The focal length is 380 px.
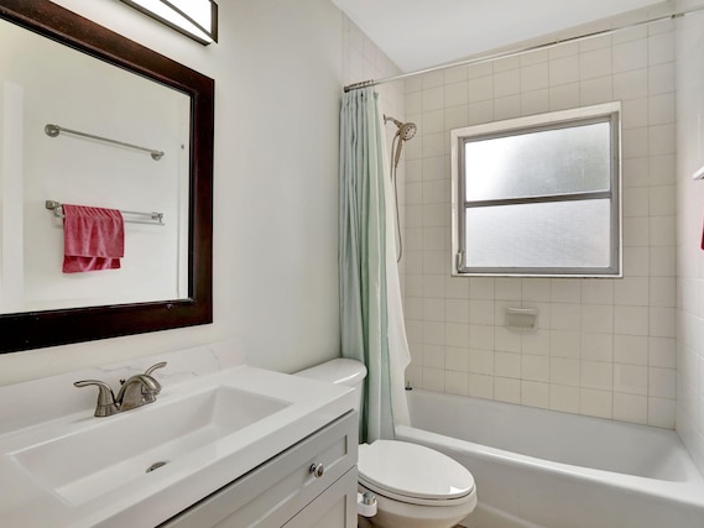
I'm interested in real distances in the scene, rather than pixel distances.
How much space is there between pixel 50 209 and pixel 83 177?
12 centimetres

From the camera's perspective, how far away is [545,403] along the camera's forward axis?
2.22m

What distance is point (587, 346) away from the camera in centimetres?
210

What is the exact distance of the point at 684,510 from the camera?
1.31 meters

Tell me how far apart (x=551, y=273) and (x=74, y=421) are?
2.32 metres

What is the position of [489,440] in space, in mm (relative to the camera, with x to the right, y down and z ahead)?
(858, 1102, 2298)

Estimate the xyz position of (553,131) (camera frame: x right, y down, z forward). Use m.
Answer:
(1.25, -0.82, 2.27)

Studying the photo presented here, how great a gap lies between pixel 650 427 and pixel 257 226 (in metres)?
2.26

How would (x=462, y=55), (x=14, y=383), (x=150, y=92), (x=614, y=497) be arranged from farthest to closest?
(x=462, y=55) > (x=614, y=497) > (x=150, y=92) > (x=14, y=383)

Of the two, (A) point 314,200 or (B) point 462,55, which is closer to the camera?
(A) point 314,200

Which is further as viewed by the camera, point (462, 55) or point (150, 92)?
point (462, 55)

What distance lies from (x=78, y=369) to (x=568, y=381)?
233 cm

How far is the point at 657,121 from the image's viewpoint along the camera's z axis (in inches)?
75.3

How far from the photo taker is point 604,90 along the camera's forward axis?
80.9 inches

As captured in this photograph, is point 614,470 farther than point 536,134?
No

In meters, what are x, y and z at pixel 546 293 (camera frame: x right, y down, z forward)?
(1.17, 0.18, 2.21)

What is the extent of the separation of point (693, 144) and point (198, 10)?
6.72ft

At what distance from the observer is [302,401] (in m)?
1.02

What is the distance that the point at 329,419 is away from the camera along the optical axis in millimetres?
1020

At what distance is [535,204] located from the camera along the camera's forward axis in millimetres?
2343

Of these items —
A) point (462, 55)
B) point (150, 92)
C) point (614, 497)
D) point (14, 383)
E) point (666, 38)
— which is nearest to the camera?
point (14, 383)

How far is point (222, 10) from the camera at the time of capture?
1.36 m

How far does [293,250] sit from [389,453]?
38.3 inches
